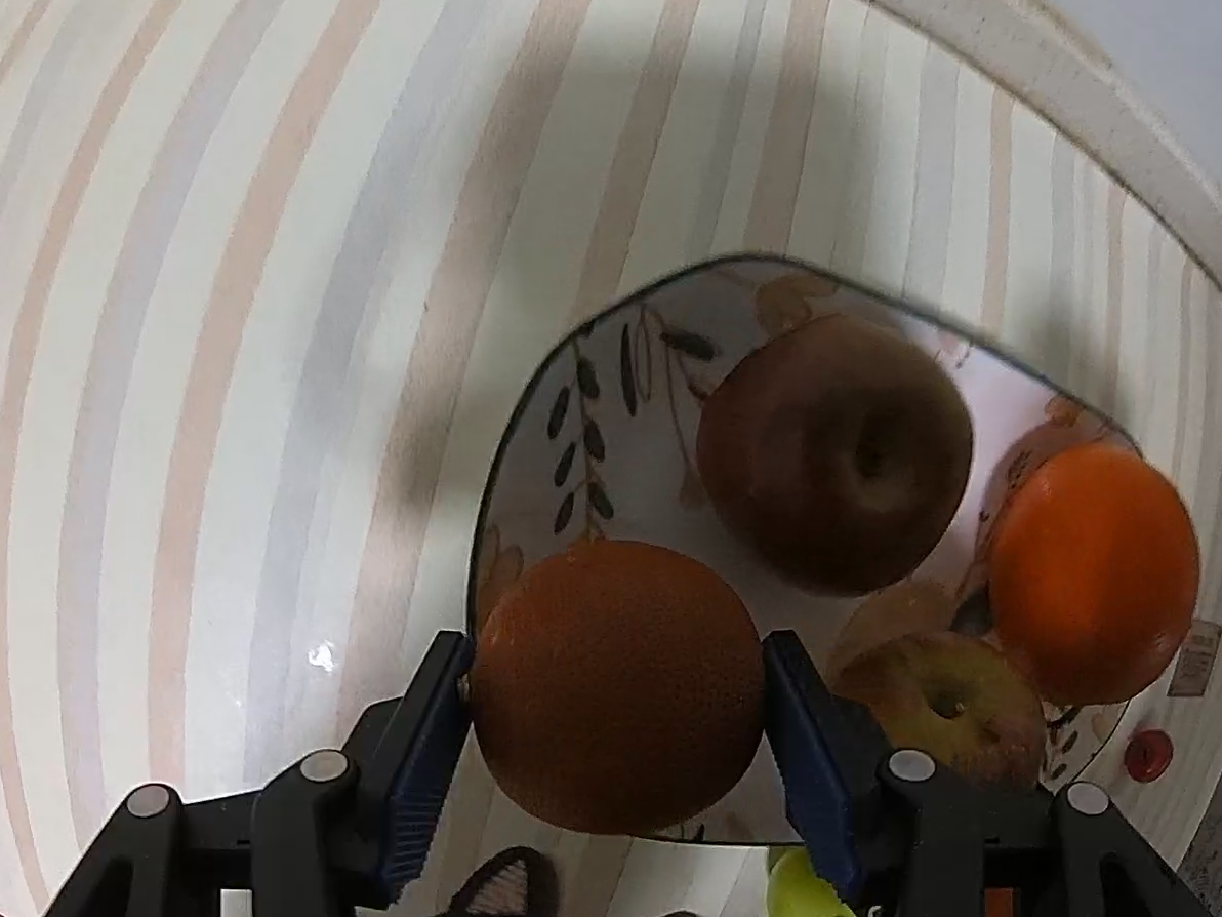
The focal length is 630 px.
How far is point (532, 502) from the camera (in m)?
0.14
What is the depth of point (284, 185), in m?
0.15
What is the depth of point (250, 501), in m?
0.15
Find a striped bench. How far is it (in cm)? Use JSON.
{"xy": [148, 293], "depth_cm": 13.9}
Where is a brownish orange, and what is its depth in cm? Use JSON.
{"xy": [614, 684], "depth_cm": 8.8}
